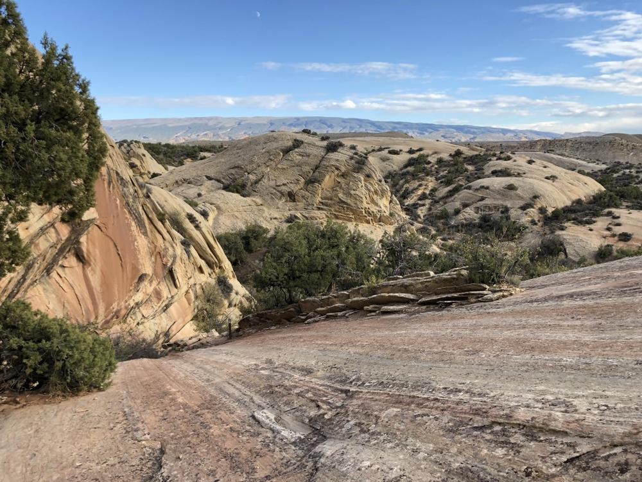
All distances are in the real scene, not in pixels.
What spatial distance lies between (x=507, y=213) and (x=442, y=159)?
25.1 metres

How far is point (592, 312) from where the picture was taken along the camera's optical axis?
21.6 feet

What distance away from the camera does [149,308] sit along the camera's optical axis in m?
17.2

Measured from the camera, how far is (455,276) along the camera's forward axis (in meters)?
10.9

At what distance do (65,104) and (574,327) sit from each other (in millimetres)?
11726

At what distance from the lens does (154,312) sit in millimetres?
17484

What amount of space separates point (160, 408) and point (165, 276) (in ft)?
43.8

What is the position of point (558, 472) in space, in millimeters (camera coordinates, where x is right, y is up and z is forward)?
(1938, -1885, 2957)

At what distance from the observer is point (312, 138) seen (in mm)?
46125

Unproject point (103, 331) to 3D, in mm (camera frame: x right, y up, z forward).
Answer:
(-8763, -3626, 14594)

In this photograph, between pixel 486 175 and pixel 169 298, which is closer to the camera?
pixel 169 298

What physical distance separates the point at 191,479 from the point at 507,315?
664 cm

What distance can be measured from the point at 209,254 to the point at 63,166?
15633 mm

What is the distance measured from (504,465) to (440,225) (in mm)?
42090

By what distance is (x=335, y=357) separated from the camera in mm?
7777

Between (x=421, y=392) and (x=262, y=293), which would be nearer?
(x=421, y=392)

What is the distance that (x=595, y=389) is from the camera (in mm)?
4055

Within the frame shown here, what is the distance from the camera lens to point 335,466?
3783 millimetres

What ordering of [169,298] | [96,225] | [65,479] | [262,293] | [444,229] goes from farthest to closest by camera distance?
[444,229] > [262,293] > [169,298] > [96,225] > [65,479]

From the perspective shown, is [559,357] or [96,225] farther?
[96,225]

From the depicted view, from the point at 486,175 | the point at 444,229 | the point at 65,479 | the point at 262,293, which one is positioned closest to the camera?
the point at 65,479

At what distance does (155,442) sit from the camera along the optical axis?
16.5 ft

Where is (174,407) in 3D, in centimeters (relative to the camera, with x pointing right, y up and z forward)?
(-254, -290, 632)
